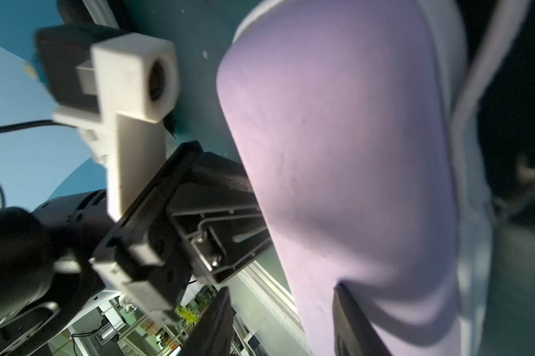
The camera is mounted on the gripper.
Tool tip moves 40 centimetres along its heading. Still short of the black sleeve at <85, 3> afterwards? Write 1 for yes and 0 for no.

0

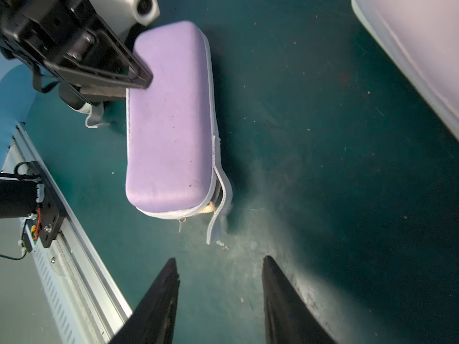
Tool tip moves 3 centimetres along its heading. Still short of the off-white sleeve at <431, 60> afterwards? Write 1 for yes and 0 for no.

1

